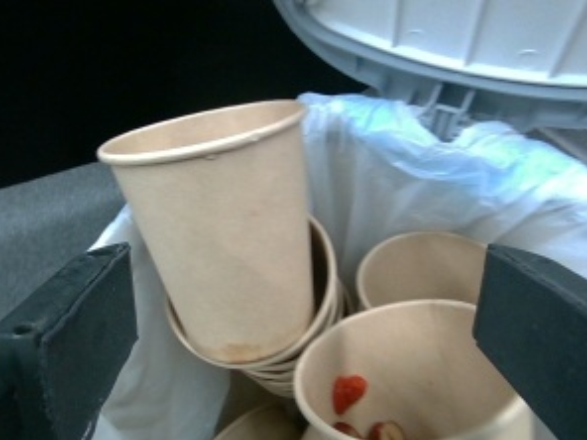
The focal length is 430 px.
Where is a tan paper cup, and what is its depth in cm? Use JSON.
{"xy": [207, 167], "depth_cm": 12.0}
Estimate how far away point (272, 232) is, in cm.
13.8
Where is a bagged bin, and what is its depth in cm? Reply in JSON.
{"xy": [490, 187], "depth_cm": 18.2}
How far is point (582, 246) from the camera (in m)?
0.168
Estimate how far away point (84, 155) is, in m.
1.356
